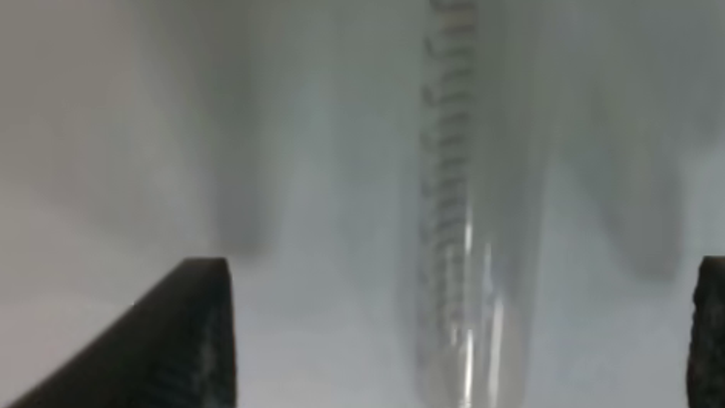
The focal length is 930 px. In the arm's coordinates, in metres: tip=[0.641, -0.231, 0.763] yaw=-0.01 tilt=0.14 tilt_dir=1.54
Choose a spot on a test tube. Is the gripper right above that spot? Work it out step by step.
Test tube: pixel (468, 114)
Spot straight below the gripper: (446, 265)
Offset right in the picture: about 0.003 m
Offset up in the picture: about 0.022 m
Picture right, in the arm's axes = (cos(yaw), sin(yaw)) = (cos(-0.01), sin(-0.01)) = (1.000, -0.010)
Picture up, in the arm's axes = (-sin(yaw), cos(yaw)) = (0.010, 1.000)
Move = offset right * picture right + offset up * picture up = 0.003 * (1.000, -0.010) + 0.022 * (0.010, 1.000) = (0.003, 0.022) m
Goal = tip + move = (0.641, -0.231) + (0.003, 0.022) = (0.644, -0.209) m
Distance to move = sqrt(0.003^2 + 0.022^2) = 0.022 m
Lined up (within 0.02 m)? 0.022 >= 0.02, so no
